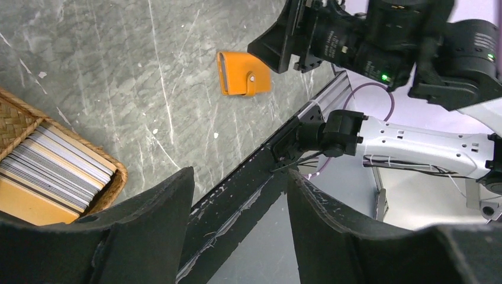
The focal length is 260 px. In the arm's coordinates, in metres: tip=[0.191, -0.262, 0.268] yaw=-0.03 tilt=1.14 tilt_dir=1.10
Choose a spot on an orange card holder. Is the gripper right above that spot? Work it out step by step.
Orange card holder: at (243, 71)
Where the gripper would land: (114, 165)
Gap right in the image ≈ 0.190 m
Gap up in the image ≈ 0.167 m
Image right, in the arm's axes = (cos(yaw), sin(yaw)) = (cos(-0.03), sin(-0.03)) = (1.000, -0.030)
Image up, in the arm's axes = (-sin(yaw), cos(yaw)) = (0.030, 1.000)
Move = gap right · image right + gap up · image up = 0.190 · (1.000, -0.030) + 0.167 · (0.030, 1.000) = (0.195, 0.161) m
New position = tip + move = (0.191, -0.262) + (0.195, 0.161) = (0.386, -0.101) m
Distance to move = √(0.195² + 0.161²) = 0.253 m
Lined up (within 0.02 m)? 0.253 ≥ 0.02, so no
